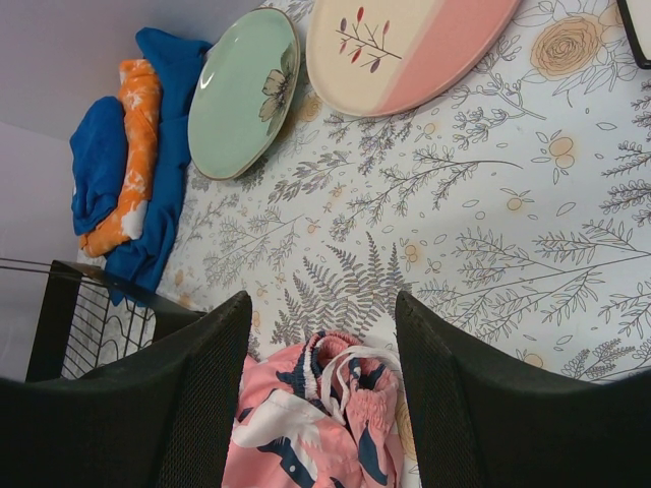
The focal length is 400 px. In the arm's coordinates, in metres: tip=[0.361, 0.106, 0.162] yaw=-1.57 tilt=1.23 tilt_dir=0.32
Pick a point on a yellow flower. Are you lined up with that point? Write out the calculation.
Yellow flower: pixel (568, 45)
Where the gripper would land if lowered vertically: (476, 319)
Gap right in the picture ≈ 0.074 m
Gap up in the picture ≈ 0.165 m
Picture right, in the arm's axes = (cos(yaw), sin(yaw)) = (cos(-1.57), sin(-1.57)) = (0.001, -1.000)
Picture up, in the arm's axes = (-sin(yaw), cos(yaw)) = (1.000, 0.001)
Move = gap right × picture right + gap up × picture up = 0.074 × (0.001, -1.000) + 0.165 × (1.000, 0.001) = (0.165, -0.074) m
Goal = tip + move = (0.361, 0.106) + (0.165, -0.074) = (0.526, 0.032) m
Distance to move = √(0.165² + (-0.074)²) = 0.181 m
Lined up (within 0.02 m)? 0.181 ≥ 0.02, so no
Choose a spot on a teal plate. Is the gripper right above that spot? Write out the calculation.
Teal plate: pixel (247, 80)
Where the gripper would land if lowered vertically: (476, 319)
Gap right in the picture ≈ -0.236 m
Gap up in the picture ≈ 0.281 m
Picture right, in the arm's axes = (cos(yaw), sin(yaw)) = (cos(-1.57), sin(-1.57)) = (0.001, -1.000)
Picture up, in the arm's axes = (-sin(yaw), cos(yaw)) = (1.000, 0.001)
Move = gap right × picture right + gap up × picture up = -0.236 × (0.001, -1.000) + 0.281 × (1.000, 0.001) = (0.281, 0.236) m
Goal = tip + move = (0.361, 0.106) + (0.281, 0.236) = (0.642, 0.342) m
Distance to move = √(0.281² + 0.236²) = 0.367 m
Lined up (within 0.02 m)? 0.367 ≥ 0.02, so no
